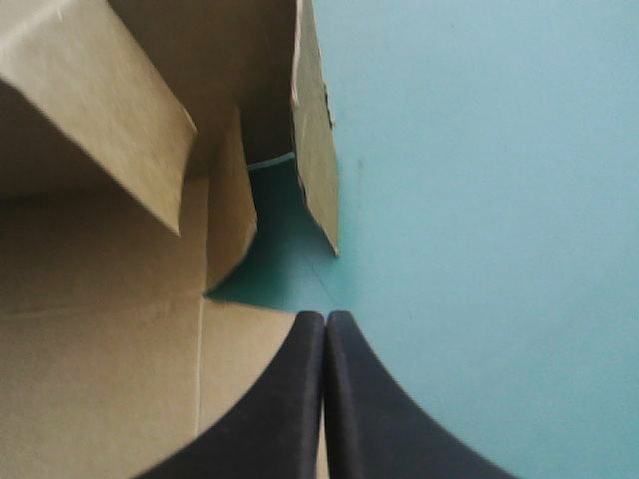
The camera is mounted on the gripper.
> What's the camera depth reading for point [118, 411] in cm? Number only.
31.2
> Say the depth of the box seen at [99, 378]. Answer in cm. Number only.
32.4
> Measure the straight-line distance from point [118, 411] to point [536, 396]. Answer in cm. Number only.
25.6
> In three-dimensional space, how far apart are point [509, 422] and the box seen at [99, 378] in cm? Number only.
25.7
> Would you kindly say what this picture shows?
It shows a close view of an open cardboard box on a blue-green surface, with a dark gripper at the bottom edge.
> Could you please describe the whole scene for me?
An open, brown cardboard box with its flaps folded out takes up the left side of the view, resting on a plain blue-green surface. A dark, pointed gripper reaches in from the bottom edge, and the right side of the surface is empty.
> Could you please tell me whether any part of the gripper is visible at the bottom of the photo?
Yes, part of the gripper is visible there.
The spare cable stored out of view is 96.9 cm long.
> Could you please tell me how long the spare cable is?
The spare cable is 96.9 cm long.
